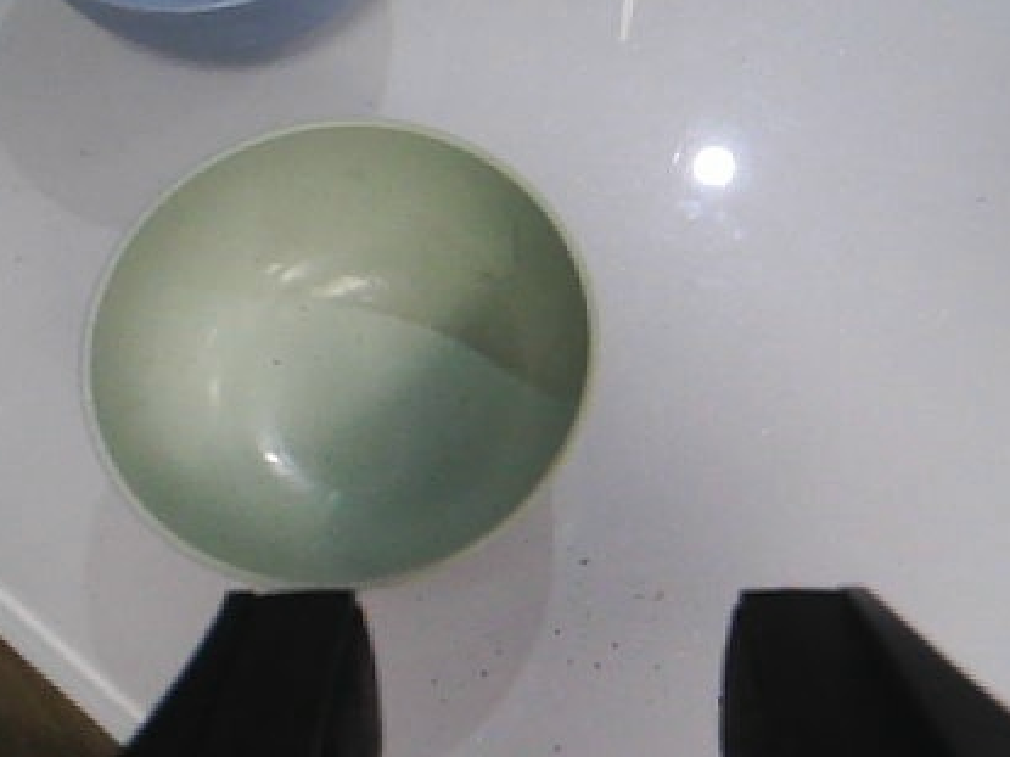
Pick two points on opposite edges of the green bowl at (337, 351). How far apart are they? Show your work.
Real size ≈ 12.7 cm
Opposite edges: (88, 352), (587, 352)
Size in pixels = 587 − 88 = 499 px
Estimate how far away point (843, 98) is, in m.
0.41
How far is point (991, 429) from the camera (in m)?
0.36
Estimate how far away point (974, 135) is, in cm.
40.2
